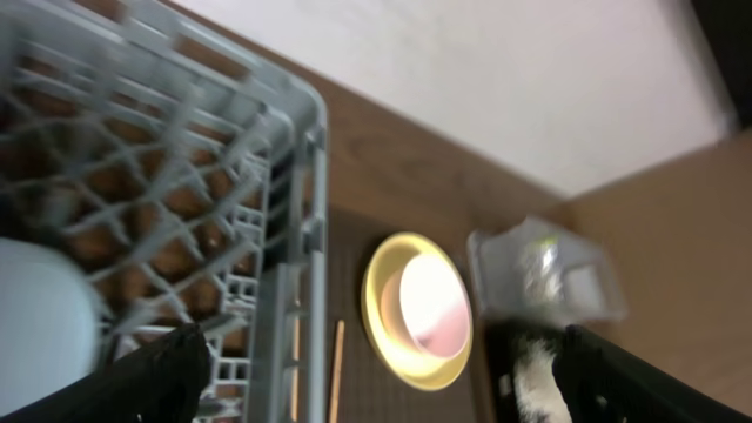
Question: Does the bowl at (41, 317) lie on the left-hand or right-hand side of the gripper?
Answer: Hmm, left.

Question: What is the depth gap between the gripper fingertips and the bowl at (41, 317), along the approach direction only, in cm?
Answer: Estimated 6.5 cm.

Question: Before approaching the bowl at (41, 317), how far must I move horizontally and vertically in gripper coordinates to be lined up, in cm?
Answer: Move 15.6 cm left and 4.9 cm down.

